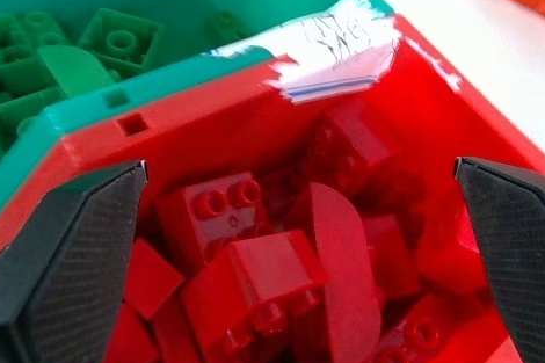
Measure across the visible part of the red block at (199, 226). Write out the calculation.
Actual size ≈ 3.5 cm
Opposite edges: (165, 240), (261, 201)
Size in pixels = √((261 − 165)² + (240 − 201)²) = 104 px
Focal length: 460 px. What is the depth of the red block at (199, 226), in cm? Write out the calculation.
Depth = focal length × actual size / size in pixels = 460 × 3.5 / 104 = 15.5 cm
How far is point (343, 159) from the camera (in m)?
0.18
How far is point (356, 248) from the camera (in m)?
0.15
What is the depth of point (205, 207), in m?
0.15
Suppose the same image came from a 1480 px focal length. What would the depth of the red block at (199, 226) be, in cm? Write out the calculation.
Depth = focal length × actual size / size in pixels = 1480 × 3.5 / 104 = 49.8 cm
